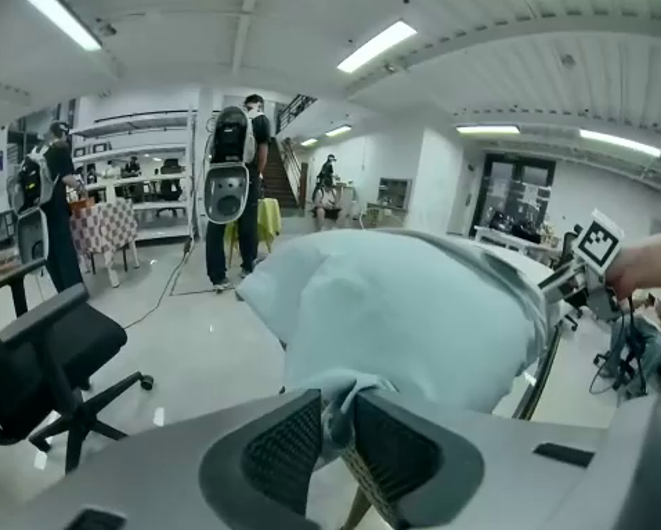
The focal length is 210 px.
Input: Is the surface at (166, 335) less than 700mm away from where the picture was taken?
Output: No
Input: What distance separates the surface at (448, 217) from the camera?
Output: 462.3cm
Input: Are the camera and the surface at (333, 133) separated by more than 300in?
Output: No
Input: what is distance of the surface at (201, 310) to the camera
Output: 140.7cm
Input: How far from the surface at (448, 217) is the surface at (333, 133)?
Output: 391.5cm
